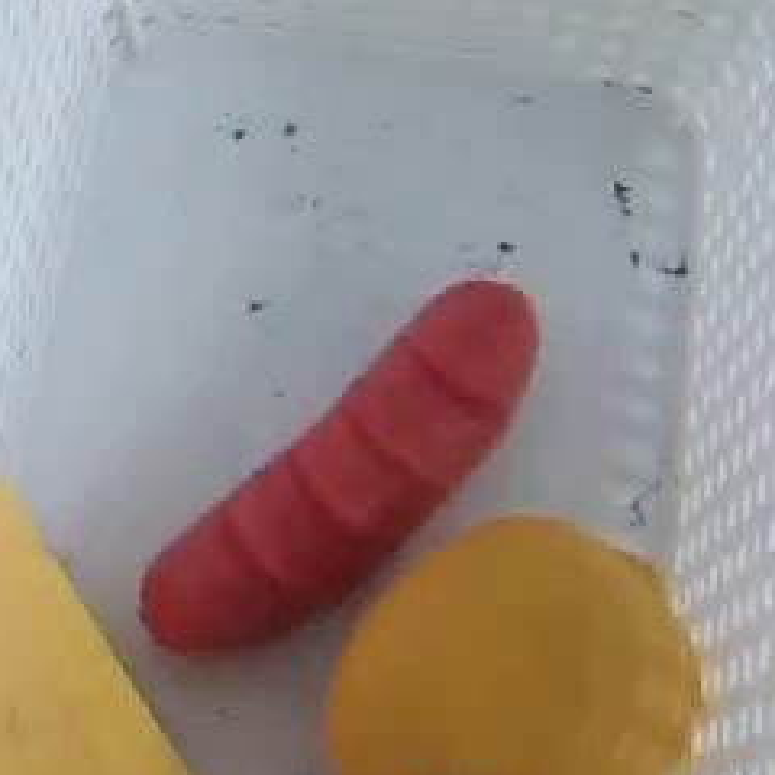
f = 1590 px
**Question:** Please say whether the red sausage at 308,527 is too wide for gripper fingers that open to 60mm.
**Answer:** No.

**Question:** What is the camera-frame offset (left/right, up/down, forward/back) of the red sausage at 308,527 relative to the lemon at 518,699? Use millimeters.
**Answer:** left: 32, up: 25 and forward: 36

